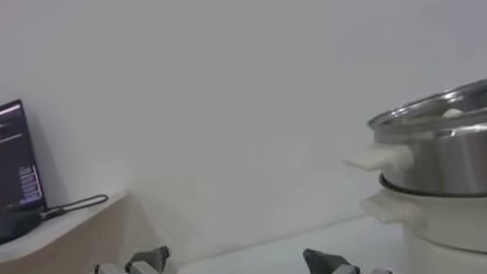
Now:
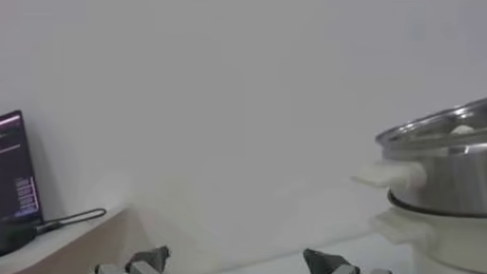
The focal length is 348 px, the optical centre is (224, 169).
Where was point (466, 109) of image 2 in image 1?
[455, 93]
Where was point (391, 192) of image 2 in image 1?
[382, 175]
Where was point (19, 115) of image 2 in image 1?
[20, 104]
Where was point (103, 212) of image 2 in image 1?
[105, 198]
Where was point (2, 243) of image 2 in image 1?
[8, 230]
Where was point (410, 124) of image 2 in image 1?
[402, 109]
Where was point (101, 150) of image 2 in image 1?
[101, 137]
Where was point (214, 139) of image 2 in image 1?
[212, 125]
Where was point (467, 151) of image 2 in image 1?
[454, 134]
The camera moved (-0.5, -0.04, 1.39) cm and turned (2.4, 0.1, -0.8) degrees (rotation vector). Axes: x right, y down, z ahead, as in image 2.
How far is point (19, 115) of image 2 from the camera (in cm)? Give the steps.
In image 1: (20, 104)
Lens distortion: small
Corrected for the turn = (20, 104) rotated by (-2.4, -0.1, 0.8) degrees = (21, 116)
Disparity in x = 21 - 19 = 2 px, too small to triangulate
Depth by eye ~ 78.4 cm
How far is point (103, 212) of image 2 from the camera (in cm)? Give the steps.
In image 1: (105, 198)
Lens distortion: small
Corrected for the turn = (105, 198) rotated by (-2.4, -0.1, 0.8) degrees = (103, 211)
Disparity in y = 211 - 212 = -1 px, too small to triangulate
Depth by eye ~ 63.7 cm
